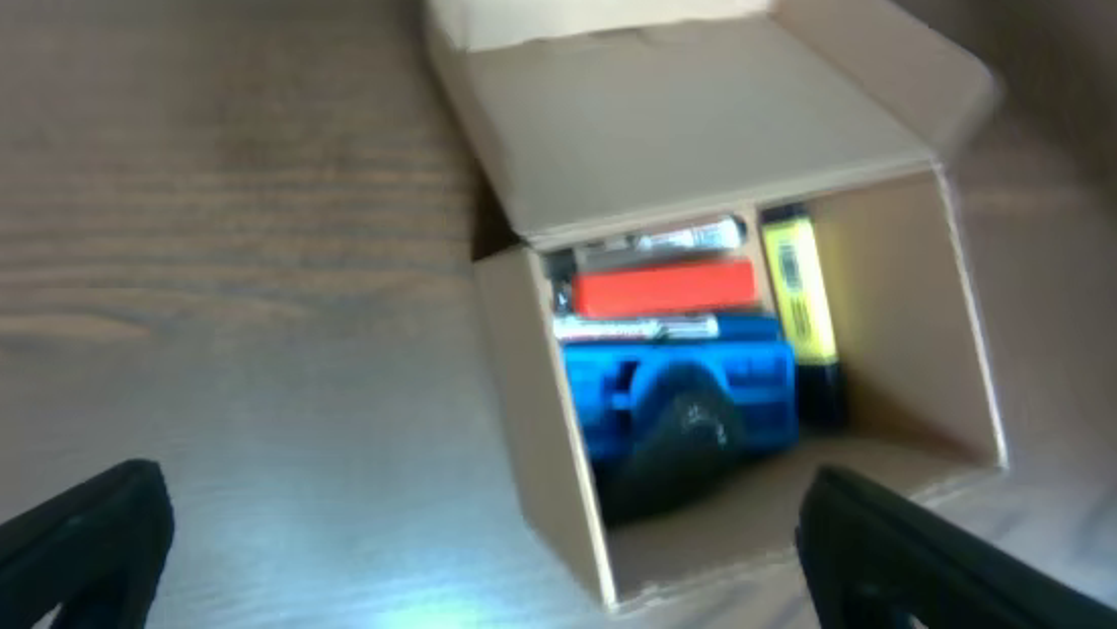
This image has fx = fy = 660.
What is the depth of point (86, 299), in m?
0.290
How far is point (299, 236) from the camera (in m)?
0.313
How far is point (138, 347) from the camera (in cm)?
29.3
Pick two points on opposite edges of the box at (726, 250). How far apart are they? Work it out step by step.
Actual span ≈ 20.8 cm
Edges: (482, 299), (952, 206)
Span in pixels = sqrt((952 - 482)^2 + (299 - 206)^2) = 479 px
